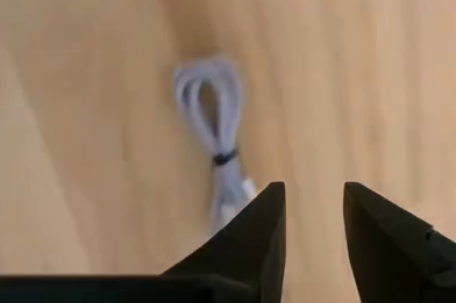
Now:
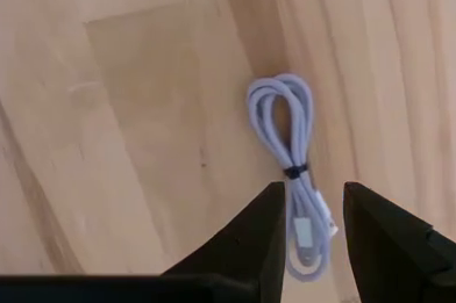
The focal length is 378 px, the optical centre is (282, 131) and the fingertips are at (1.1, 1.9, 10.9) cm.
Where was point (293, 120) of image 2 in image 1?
[221, 106]
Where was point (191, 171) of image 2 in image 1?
[112, 159]
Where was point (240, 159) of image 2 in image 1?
[165, 147]
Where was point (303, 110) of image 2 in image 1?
[231, 97]
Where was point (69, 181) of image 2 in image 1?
out of view
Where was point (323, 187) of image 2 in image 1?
[254, 175]
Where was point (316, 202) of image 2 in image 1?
[245, 190]
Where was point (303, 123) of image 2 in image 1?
[231, 110]
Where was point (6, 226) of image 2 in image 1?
out of view
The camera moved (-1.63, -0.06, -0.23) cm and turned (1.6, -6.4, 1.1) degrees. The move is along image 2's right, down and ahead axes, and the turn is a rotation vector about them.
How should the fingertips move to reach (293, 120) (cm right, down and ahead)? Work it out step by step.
Match in image 1: (221, 106)
Lens distortion: small
With the camera's turn undone = (221, 106) rotated by (-1.6, 6.4, -1.1) degrees = (263, 118)
Parallax in x = 263 − 293 = -30 px
Pixels from centre = 263 − 282 = -19 px
Depth = (focal length × move right − pixels from centre × move ahead) ÷ parallax = (378 × (-1.63) − (-19) × (-0.23)) ÷ (-30) = (-616.14 − 4.37) ÷ (-30) = -620.51 ÷ (-30) = 20.7 cm
Right of the camera = (x − centre x) × depth ÷ focal length = (293 − 282) × 20.7 ÷ 378 = 0.6 cm
Down from the camera = (y − centre y) × depth ÷ focal length = (120 − 131) × 20.7 ÷ 378 = -0.6 cm
Offset = (right, down, depth) − fingertips = (0.6, -0.6, 20.7) − (1.1, 1.9, 10.9) = (-0.5, -2.5, 9.8) cm
Is that point where the fingertips would close? no
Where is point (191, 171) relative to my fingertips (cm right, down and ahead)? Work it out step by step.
Match in image 1: (112, 159)
Lens distortion: small
With the camera's turn undone = (112, 159) rotated by (-1.6, 6.4, -1.1) degrees = (161, 171)
Parallax in x = 161 − 191 = -30 px
Pixels from centre = 161 − 282 = -121 px
Depth = (focal length × move right − pixels from centre × move ahead) ÷ parallax = (378 × (-1.63) − (-121) × (-0.23)) ÷ (-30) = (-616.14 − 27.83) ÷ (-30) = -643.97 ÷ (-30) = 21.5 cm
Right of the camera = (x − centre x) × depth ÷ focal length = (191 − 282) × 21.5 ÷ 378 = -5.2 cm
Down from the camera = (y − centre y) × depth ÷ focal length = (171 − 131) × 21.5 ÷ 378 = 2.3 cm
Offset = (right, down, depth) − fingertips = (-5.2, 2.3, 21.5) − (1.1, 1.9, 10.9) = (-6.3, 0.4, 10.6) cm
Is that point where the fingertips would close? no
